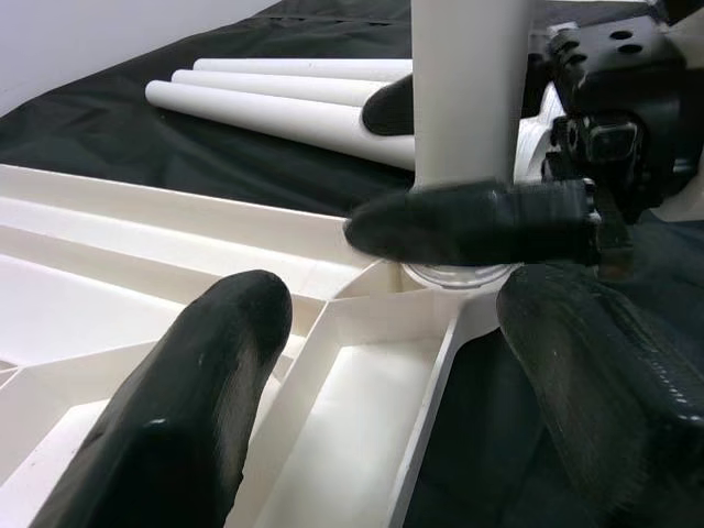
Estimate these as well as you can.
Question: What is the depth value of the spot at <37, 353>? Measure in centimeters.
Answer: approx. 23.2 centimeters

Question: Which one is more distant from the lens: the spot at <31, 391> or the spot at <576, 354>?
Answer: the spot at <31, 391>

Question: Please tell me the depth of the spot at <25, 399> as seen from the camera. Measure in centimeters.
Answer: approx. 19.6 centimeters

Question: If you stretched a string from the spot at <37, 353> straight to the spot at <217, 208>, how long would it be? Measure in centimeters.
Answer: approx. 11.9 centimeters

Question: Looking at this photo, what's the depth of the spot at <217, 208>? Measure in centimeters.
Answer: approx. 25.4 centimeters

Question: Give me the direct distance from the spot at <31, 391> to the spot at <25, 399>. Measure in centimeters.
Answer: approx. 0.4 centimeters

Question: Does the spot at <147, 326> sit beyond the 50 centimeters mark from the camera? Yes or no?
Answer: no

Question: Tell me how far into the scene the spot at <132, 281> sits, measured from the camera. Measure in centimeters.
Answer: approx. 26.2 centimeters

